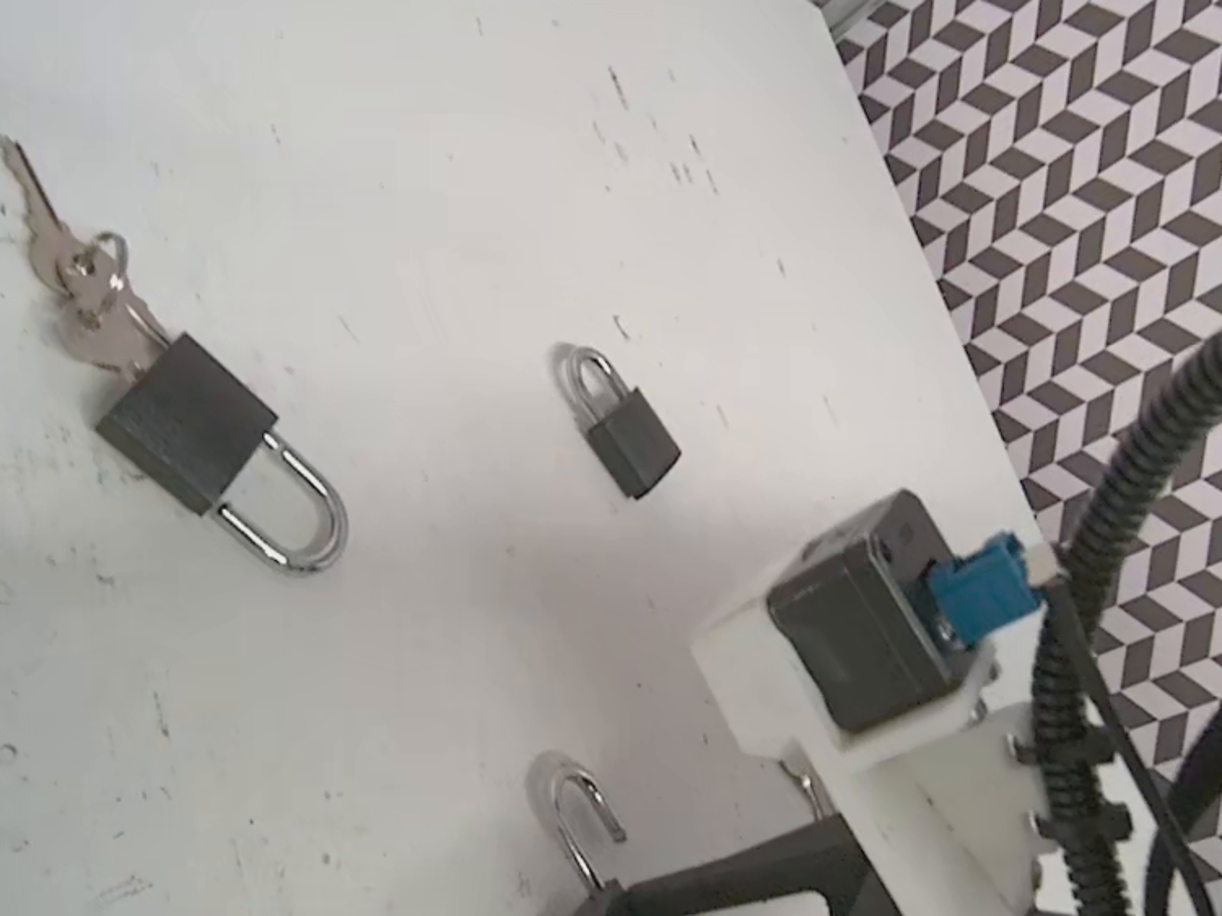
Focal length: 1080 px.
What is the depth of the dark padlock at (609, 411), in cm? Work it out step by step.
True span: about 5.5 cm
Endpoints: (568, 353), (660, 481)
Span in the image = sqrt((660 - 568)^2 + (481 - 353)^2) = 158 px
Distance = focal length * true span / span in the image = 1080 * 5.5 / 158 = 37.6 cm
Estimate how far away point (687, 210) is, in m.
0.504
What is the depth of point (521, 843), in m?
0.286
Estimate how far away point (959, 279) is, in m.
0.788
